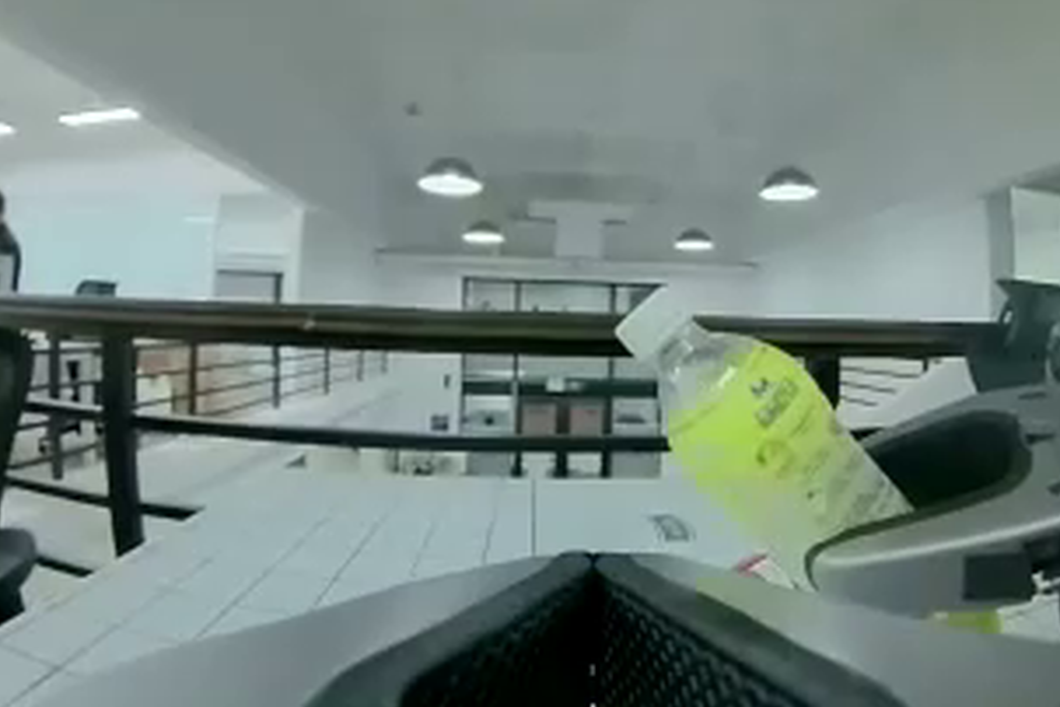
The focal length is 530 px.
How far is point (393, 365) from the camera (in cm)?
765.8
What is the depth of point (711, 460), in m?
0.185
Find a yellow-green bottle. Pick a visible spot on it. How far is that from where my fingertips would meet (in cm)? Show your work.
Where the fingertips would meet: at (623, 538), depth ≈ 11.0 cm
Yellow-green bottle: at (750, 425), depth ≈ 17.9 cm
Forward = object depth - fingertip depth = 17.9 - 11.0 = 6.9 cm
Right of the fingertips ≈ 5.0 cm
Down from the fingertips ≈ -0.7 cm
Distance = √(forward² + right² + down²) = √(6.9² + 5.0² + (-0.7)²) = 8.5 cm
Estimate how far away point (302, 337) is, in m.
0.859
